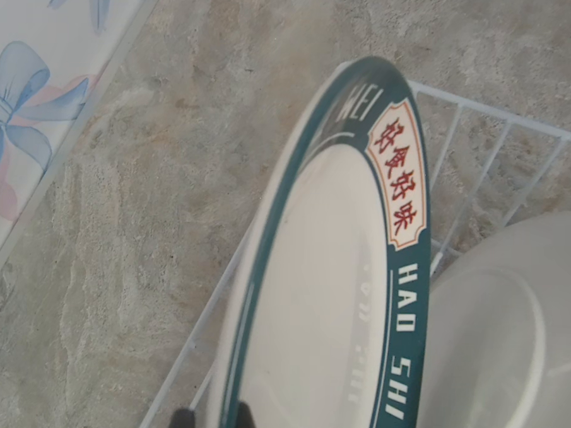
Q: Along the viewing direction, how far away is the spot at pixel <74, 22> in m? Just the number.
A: 0.436
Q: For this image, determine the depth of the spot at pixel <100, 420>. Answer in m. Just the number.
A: 0.376
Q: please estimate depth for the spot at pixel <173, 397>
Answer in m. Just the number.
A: 0.370
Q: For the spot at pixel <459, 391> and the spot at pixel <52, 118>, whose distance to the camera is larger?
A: spot at pixel <52, 118>
